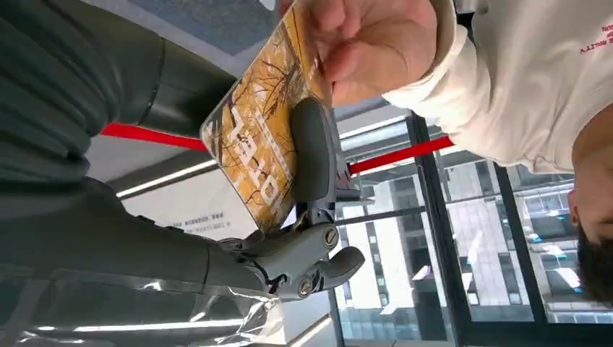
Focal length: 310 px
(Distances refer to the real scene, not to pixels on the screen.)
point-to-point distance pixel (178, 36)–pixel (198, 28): 0.1m
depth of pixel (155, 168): 2.8m
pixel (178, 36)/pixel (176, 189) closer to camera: pixel (178, 36)
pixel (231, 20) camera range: 1.5m
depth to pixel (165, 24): 1.5m
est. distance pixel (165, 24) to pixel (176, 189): 1.6m
